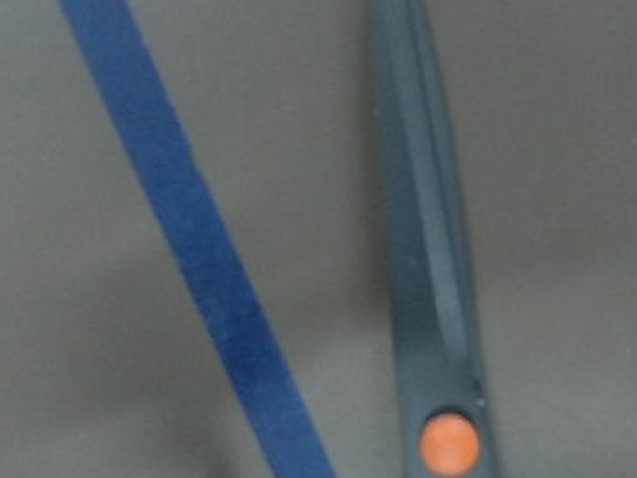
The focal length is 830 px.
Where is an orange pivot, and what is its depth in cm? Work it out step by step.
Position in the image: (450, 435)
Edge pixels: (449, 412), (449, 477)
Size in the image = 477 - 412 = 65 px
True size ≈ 1.1 cm
Depth = focal length × true size / size in the image = 830 × 1.1 / 65 = 14.0 cm
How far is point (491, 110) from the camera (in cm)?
13.8
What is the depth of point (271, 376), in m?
0.143
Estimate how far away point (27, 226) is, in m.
0.138
